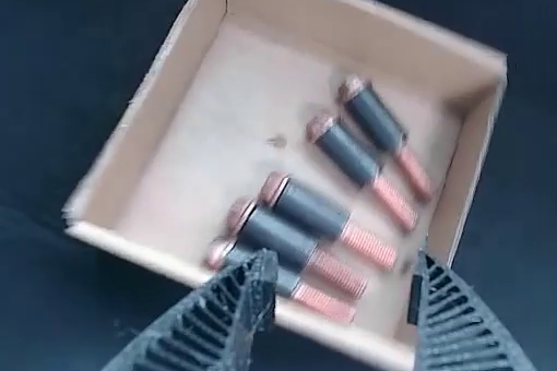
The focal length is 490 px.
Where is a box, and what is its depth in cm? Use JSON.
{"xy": [260, 42], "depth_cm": 30.1}
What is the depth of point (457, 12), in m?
0.332
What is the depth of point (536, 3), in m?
0.342
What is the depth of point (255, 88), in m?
0.292
